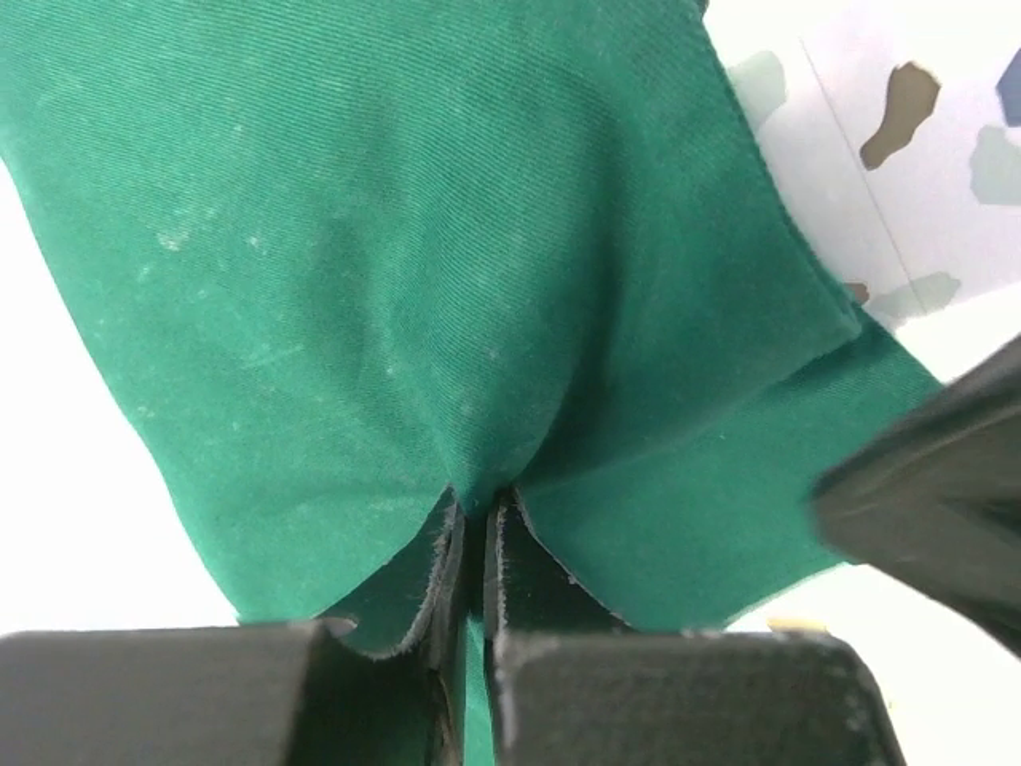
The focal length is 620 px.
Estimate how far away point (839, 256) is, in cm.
14.0
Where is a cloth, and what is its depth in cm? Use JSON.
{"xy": [380, 254], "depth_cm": 14.9}
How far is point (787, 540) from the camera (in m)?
0.174
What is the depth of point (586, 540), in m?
0.177
